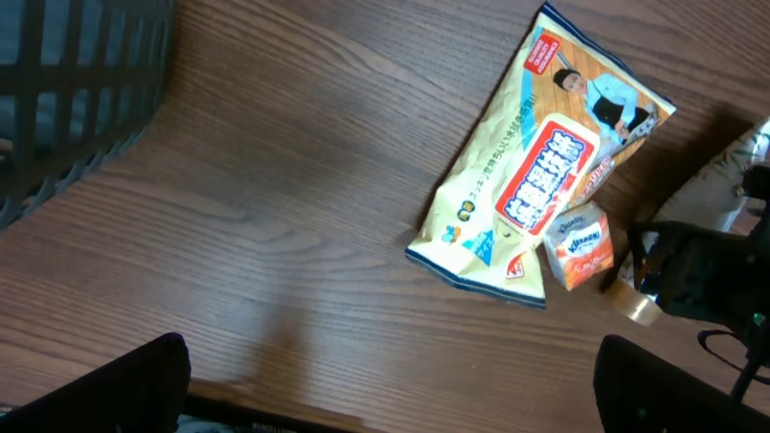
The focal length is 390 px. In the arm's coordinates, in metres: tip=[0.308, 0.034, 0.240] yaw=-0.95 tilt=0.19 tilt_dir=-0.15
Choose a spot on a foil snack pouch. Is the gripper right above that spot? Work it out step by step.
Foil snack pouch: at (573, 114)
Where the gripper would land: (347, 164)
Gap right in the image ~ 0.186 m
Gap up in the image ~ 0.043 m
Image right, in the arm's axes = (cos(yaw), sin(yaw)) = (cos(-0.95), sin(-0.95)) = (0.582, -0.813)
Image up, in the arm's axes = (-sin(yaw), cos(yaw)) = (0.813, 0.582)
Move = gap right * image right + gap up * image up = 0.186 * (0.582, -0.813) + 0.043 * (0.813, 0.582) = (0.143, -0.126) m
Goal = tip + move = (0.308, 0.034) + (0.143, -0.126) = (0.451, -0.092) m
Length of the move = sqrt(0.143**2 + (-0.126)**2) = 0.191 m
Lined up (within 0.02 m)? 0.191 >= 0.02, so no
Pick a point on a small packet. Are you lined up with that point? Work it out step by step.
Small packet: at (579, 242)
Where the gripper would land: (347, 164)
Gap right in the image ~ 0.200 m
Gap up in the image ~ -0.064 m
Image right, in the arm's axes = (cos(yaw), sin(yaw)) = (cos(-0.95), sin(-0.95)) = (0.582, -0.813)
Image up, in the arm's axes = (-sin(yaw), cos(yaw)) = (0.813, 0.582)
Move = gap right * image right + gap up * image up = 0.200 * (0.582, -0.813) + (-0.064) * (0.813, 0.582) = (0.064, -0.200) m
Goal = tip + move = (0.308, 0.034) + (0.064, -0.200) = (0.372, -0.166) m
Length of the move = sqrt(0.064**2 + (-0.200)**2) = 0.210 m
Lined up (within 0.02 m)? 0.210 >= 0.02, so no
